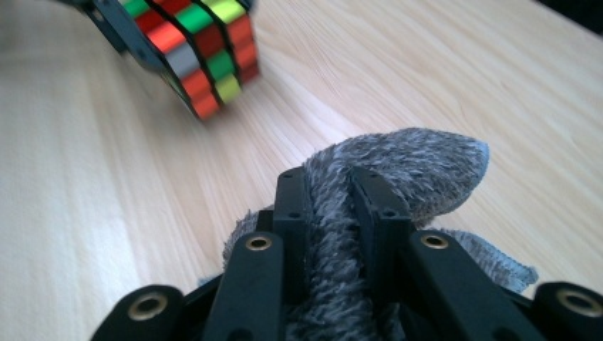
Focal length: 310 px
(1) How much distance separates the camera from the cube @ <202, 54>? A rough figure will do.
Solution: 17 cm
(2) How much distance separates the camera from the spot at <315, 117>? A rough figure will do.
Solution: 24 cm
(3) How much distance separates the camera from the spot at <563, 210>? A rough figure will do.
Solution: 21 cm
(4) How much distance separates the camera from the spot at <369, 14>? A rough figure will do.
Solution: 34 cm
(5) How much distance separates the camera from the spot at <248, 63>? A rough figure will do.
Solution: 20 cm
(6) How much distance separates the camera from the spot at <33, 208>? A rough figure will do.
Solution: 18 cm
